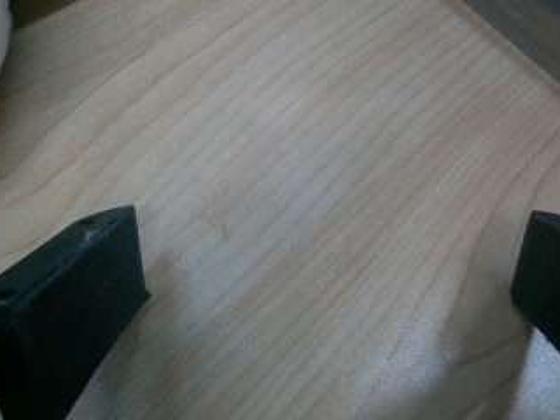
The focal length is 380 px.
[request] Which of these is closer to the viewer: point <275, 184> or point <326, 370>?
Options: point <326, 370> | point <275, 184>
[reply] point <326, 370>
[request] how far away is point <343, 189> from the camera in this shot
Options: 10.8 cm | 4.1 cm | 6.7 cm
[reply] 10.8 cm
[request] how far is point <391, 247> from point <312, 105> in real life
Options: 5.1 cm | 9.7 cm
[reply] 5.1 cm
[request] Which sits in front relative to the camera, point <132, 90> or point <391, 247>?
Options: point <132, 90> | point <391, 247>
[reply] point <391, 247>
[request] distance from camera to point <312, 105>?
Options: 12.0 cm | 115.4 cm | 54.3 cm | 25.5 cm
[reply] 12.0 cm
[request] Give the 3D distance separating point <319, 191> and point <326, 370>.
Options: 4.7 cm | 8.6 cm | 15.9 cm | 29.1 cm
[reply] 4.7 cm
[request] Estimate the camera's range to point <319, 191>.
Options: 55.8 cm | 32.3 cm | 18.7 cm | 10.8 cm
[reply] 10.8 cm
